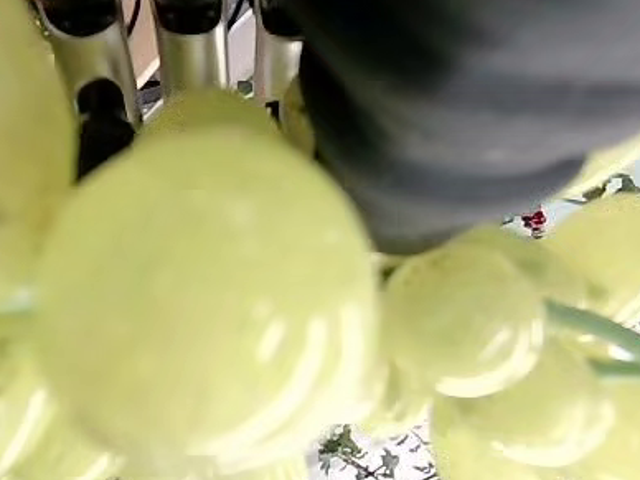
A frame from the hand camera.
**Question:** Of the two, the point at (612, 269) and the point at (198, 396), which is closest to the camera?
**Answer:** The point at (198, 396).

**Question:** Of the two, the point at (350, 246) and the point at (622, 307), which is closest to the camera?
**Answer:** The point at (350, 246).

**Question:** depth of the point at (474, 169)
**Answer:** 6.8 cm.

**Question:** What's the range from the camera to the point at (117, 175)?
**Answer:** 6.1 cm.

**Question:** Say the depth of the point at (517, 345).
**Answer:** 7.3 cm.

